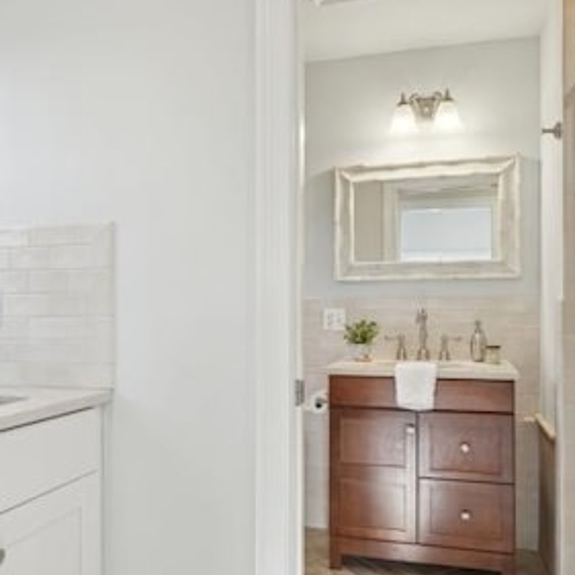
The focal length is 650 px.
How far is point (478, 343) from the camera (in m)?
3.158
